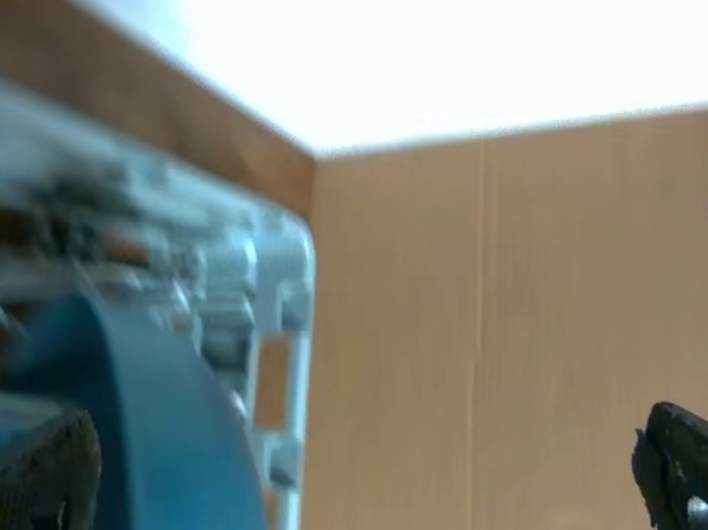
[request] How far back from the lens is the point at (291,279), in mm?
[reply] 358 mm.
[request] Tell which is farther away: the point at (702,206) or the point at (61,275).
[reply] The point at (702,206).
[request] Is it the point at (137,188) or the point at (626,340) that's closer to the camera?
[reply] The point at (137,188).
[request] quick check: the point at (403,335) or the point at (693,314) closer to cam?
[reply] The point at (693,314).
